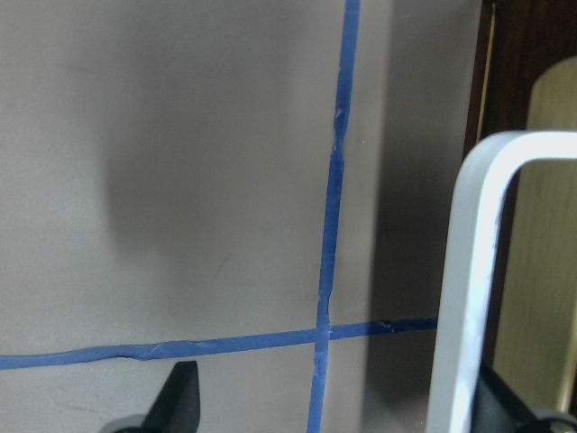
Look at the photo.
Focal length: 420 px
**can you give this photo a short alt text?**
a wrist camera view of a grey surface marked with blue tape lines, with a curved white piece at the right.

**Guess how far the point at column 497, row 264 is from the lens.**
About 20.4 centimeters.

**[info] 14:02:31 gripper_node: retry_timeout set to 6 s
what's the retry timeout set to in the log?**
6 s

**Which is nearer to us in this shot, the point at column 277, row 98 or the drawer handle seen at column 478, row 270?**
The drawer handle seen at column 478, row 270.

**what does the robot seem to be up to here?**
it seems to be reaching for or working with the white handle-like piece on the right.

**distance camera the point at column 296, row 345**
About 28.4 centimeters.

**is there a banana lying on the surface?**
no, there's no banana in view.

**Check: the point at column 484, row 162 nearer than 21 centimeters to camera? Answer yes or no.**
Yes.

